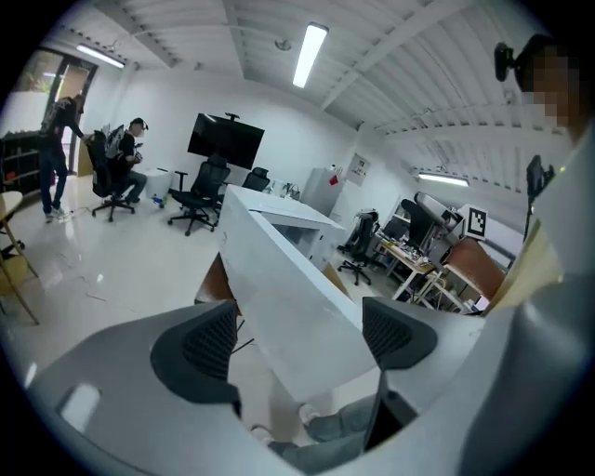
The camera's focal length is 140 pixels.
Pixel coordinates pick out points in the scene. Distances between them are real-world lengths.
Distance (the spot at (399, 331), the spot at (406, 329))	0.5cm.
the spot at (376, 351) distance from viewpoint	5.9cm.
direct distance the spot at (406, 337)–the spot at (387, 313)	1.6cm.
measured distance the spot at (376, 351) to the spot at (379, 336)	1.1cm.
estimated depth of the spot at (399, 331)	4.8cm.
